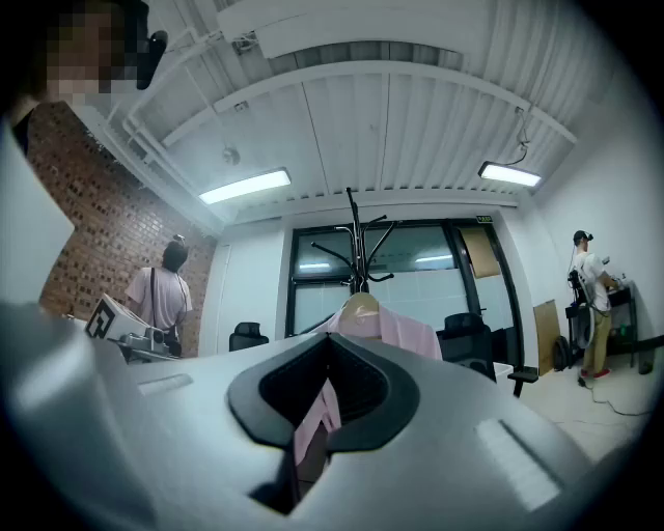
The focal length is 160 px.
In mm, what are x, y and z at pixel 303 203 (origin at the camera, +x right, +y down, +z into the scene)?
(-417, -875, 2263)

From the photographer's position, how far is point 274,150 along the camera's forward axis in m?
1.505

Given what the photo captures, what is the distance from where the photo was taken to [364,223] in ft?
7.970

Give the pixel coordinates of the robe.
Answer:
(411, 332)

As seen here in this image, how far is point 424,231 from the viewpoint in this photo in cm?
232.6

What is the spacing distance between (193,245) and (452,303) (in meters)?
3.877

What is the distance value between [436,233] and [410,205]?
72.2 centimetres

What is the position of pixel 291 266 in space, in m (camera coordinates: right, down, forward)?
(-0.607, 0.065, 2.327)

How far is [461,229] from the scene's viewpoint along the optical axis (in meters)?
2.126

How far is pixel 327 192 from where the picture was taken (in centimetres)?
216.8

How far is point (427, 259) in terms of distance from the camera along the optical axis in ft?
7.010

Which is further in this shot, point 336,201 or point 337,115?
point 336,201

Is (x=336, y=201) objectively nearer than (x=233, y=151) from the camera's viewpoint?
No

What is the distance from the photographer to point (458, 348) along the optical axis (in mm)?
889

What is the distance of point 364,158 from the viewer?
1637 mm

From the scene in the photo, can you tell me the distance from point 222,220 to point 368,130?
2475 mm

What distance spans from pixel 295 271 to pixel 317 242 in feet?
1.971

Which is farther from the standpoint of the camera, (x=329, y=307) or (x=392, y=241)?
(x=392, y=241)
